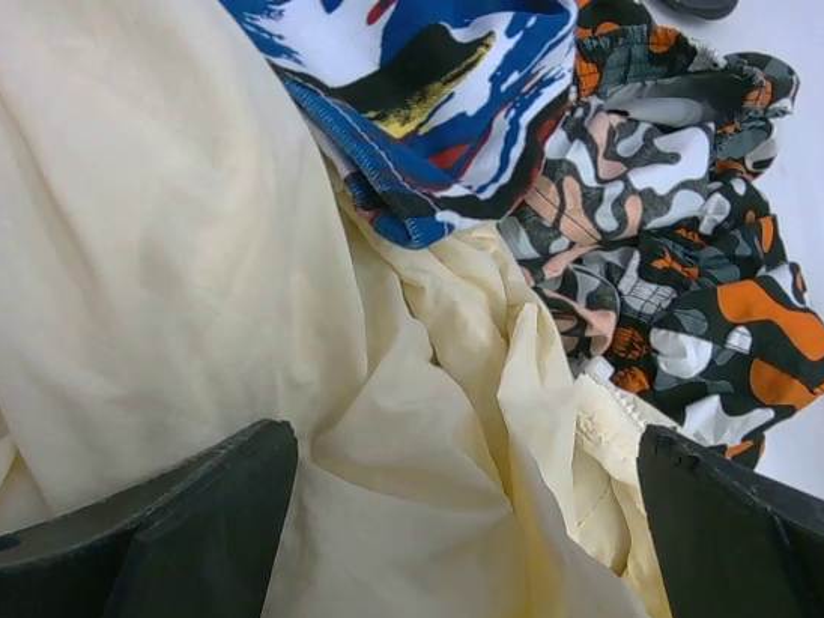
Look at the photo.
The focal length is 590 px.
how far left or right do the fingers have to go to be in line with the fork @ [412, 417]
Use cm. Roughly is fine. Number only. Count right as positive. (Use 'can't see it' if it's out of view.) can't see it
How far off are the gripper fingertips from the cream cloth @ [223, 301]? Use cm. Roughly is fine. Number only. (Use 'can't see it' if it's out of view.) 6
